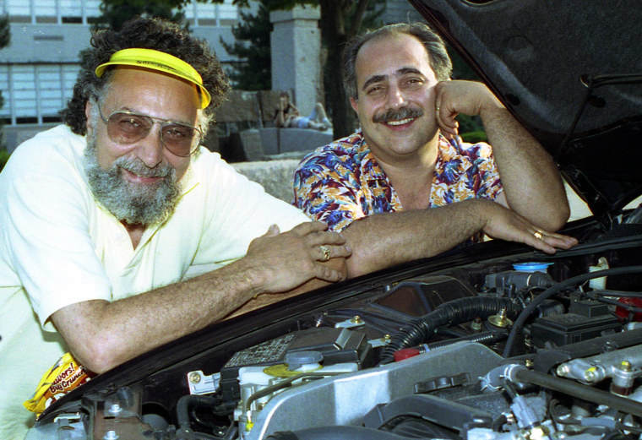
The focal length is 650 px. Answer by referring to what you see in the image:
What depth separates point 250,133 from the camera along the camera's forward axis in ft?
30.0

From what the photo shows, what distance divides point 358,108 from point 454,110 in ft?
1.45

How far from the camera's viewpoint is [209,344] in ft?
5.36

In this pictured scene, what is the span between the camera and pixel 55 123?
20.3m

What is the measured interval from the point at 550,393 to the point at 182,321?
102 centimetres

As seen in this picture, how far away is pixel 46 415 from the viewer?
1.46 meters

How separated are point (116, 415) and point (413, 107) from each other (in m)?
1.84

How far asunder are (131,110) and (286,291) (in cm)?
77

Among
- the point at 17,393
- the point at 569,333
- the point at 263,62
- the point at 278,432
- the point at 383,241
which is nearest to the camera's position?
the point at 278,432

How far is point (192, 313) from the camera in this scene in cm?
183

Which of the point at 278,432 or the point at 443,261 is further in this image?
the point at 443,261

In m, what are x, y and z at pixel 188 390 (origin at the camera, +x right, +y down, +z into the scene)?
(-0.31, 0.40, 1.53)

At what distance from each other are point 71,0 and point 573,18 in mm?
25138

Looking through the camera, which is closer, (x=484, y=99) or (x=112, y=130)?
(x=112, y=130)

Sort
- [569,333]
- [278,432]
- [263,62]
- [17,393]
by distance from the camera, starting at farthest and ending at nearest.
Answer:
[263,62]
[17,393]
[569,333]
[278,432]

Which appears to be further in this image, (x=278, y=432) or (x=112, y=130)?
(x=112, y=130)

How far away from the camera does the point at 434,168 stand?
9.63 ft

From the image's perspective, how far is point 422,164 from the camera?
2887mm

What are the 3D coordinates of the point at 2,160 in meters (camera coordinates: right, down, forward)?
(-4.89, -0.91, 9.98)

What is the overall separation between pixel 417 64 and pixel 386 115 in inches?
10.6

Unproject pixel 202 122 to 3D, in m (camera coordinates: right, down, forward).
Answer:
(-0.44, -0.36, 2.42)

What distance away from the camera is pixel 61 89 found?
73.0 ft

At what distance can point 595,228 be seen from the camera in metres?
2.37
